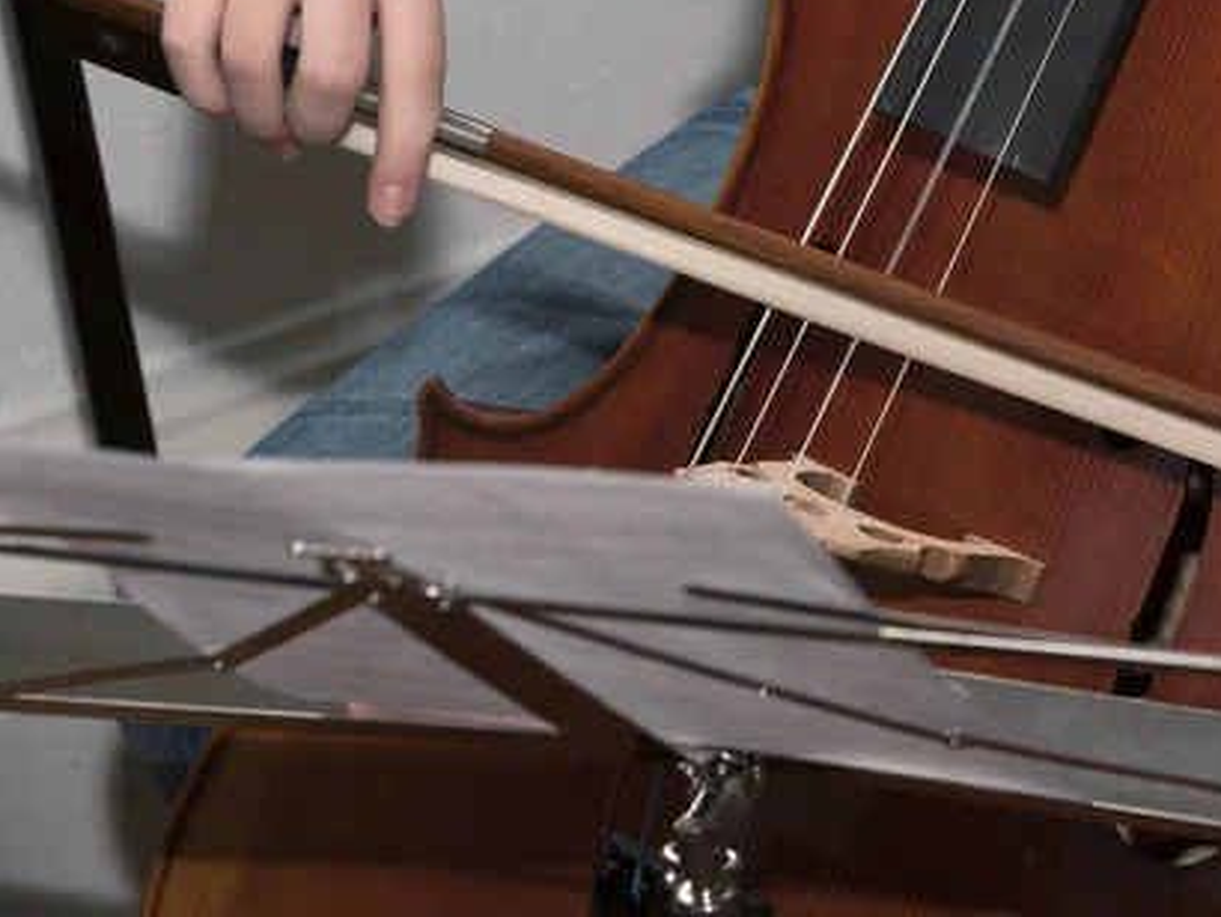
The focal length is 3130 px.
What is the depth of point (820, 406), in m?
0.798
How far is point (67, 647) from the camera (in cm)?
63.9
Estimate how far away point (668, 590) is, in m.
0.562
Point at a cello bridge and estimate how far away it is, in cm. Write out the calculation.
Position in the image: (877, 534)
Edge pixels: (683, 468), (1031, 590)
Size in the image = √((1031 − 683)² + (590 − 468)²) = 369 px
Actual size ≈ 9.0 cm
Distance from the camera = focal length × actual size ÷ size in the image = 3130 × 9.0 ÷ 369 = 76.3 cm
